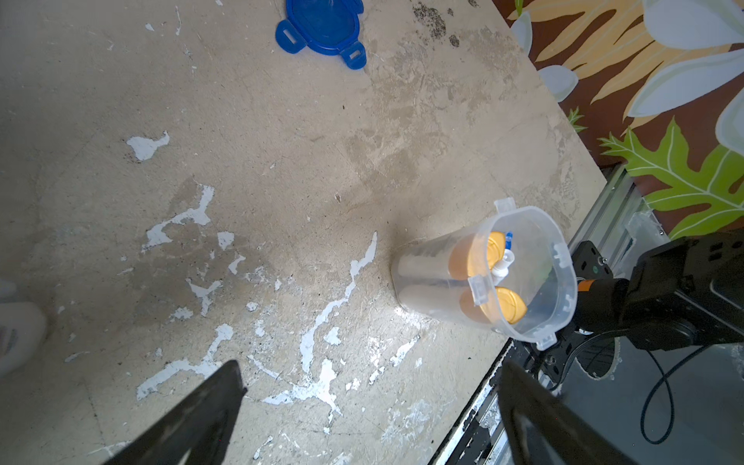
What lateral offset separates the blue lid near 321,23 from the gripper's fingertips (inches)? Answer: left 2.2 inches
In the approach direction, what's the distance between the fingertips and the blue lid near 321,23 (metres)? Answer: 0.308 metres
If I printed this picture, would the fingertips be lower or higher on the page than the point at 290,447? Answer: higher
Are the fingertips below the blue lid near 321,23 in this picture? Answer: yes
